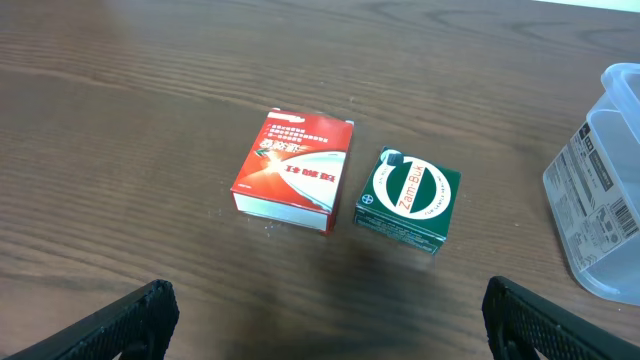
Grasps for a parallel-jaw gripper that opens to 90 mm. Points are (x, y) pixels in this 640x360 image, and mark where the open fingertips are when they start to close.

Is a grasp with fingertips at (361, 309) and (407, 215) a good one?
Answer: No

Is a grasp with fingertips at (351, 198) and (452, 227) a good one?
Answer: Yes

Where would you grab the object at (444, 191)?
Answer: [[353, 184], [459, 225]]

